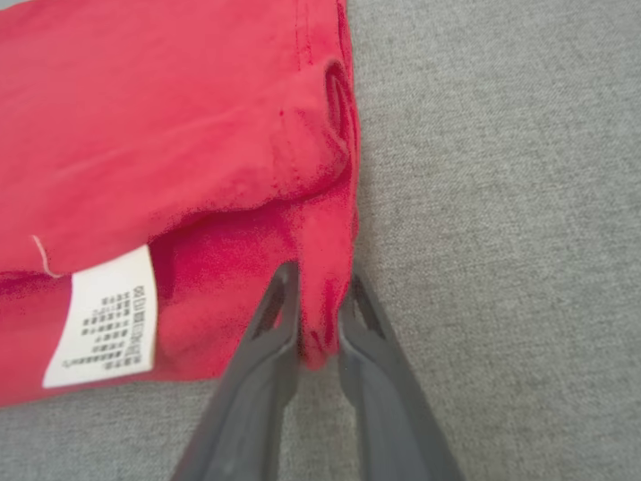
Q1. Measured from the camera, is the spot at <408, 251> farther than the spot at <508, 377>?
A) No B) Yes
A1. B

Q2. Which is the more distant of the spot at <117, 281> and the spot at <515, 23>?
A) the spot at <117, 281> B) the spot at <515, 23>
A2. B

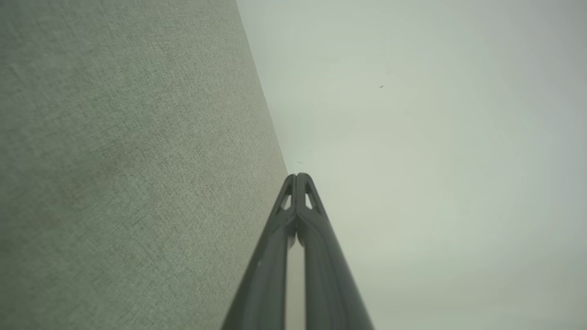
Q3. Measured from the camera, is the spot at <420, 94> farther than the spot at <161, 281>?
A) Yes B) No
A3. A

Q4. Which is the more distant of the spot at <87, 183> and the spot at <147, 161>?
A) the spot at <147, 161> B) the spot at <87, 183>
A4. A

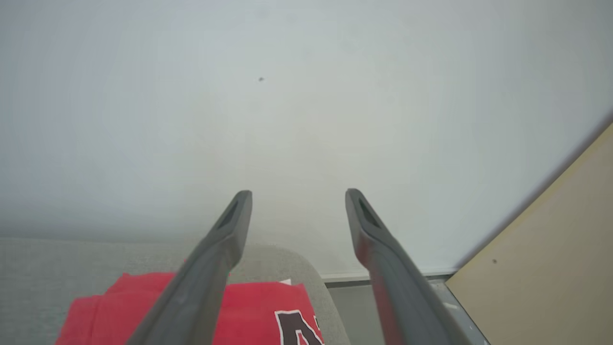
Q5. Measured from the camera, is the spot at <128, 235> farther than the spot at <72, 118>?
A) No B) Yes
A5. B

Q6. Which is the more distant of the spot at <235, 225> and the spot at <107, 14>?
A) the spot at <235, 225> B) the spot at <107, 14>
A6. B

